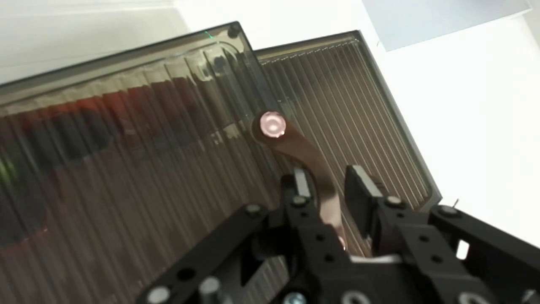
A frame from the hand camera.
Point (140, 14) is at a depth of twenty centimetres.
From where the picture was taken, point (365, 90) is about thirty-three centimetres away.
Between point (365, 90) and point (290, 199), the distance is twenty-three centimetres.
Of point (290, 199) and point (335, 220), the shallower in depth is point (290, 199).
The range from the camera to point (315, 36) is thirty centimetres.
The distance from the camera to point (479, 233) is eleven centimetres.
